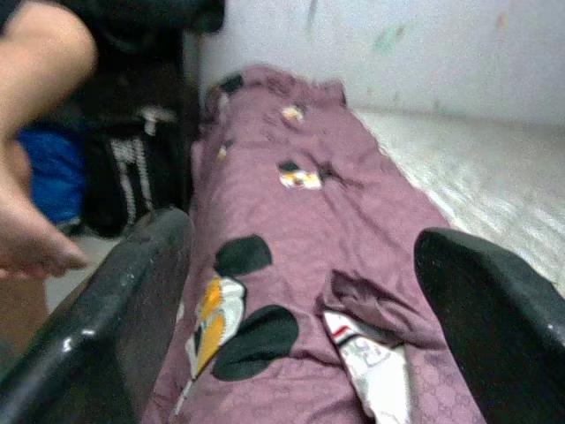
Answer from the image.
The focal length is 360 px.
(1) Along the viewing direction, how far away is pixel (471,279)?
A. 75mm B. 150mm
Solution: A. 75mm
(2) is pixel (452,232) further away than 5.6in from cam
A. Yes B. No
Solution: B. No
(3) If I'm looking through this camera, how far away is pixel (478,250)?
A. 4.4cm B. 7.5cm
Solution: B. 7.5cm
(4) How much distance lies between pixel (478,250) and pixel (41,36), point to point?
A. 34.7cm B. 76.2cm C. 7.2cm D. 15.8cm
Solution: B. 76.2cm
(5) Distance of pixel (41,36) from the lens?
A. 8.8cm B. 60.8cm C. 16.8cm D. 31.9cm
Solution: B. 60.8cm
